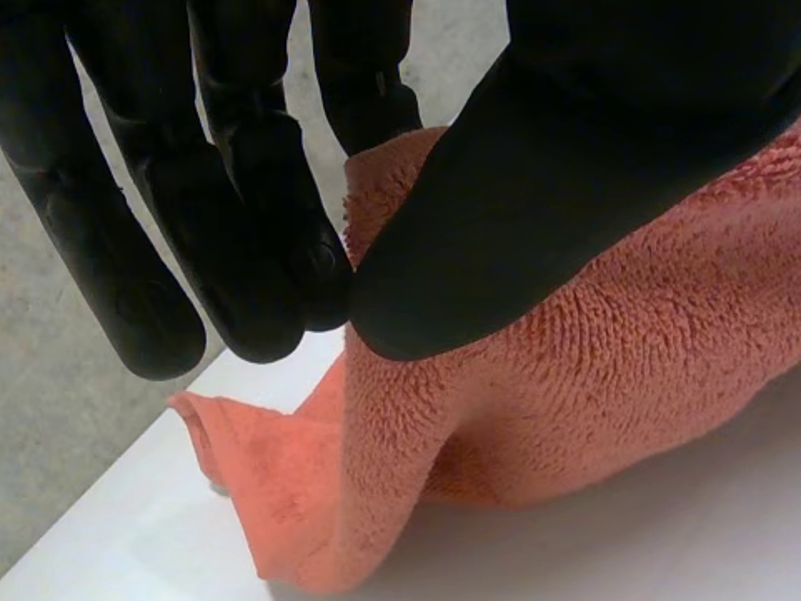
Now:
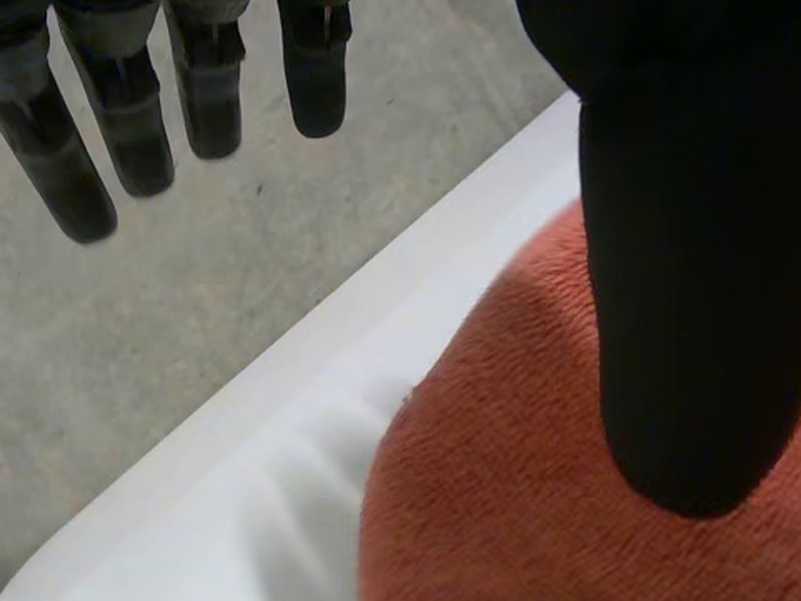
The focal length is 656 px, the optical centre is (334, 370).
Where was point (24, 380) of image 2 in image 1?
out of view
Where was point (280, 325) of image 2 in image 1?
[157, 409]
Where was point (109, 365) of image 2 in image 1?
[17, 457]
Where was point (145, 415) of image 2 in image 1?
[51, 493]
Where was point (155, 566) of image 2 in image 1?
out of view
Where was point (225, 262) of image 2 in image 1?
[108, 364]
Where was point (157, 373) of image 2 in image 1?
[58, 458]
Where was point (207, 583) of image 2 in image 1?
out of view
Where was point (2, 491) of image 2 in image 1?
out of view
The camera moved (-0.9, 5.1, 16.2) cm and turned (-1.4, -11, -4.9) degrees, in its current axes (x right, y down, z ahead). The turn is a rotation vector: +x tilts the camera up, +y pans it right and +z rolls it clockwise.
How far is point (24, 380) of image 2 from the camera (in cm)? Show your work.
In image 1: out of view, so can't triangulate
Depth by eye ~ 49.8 cm
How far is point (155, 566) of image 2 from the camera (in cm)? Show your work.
In image 1: out of view, so can't triangulate
Depth by eye ~ 29.8 cm
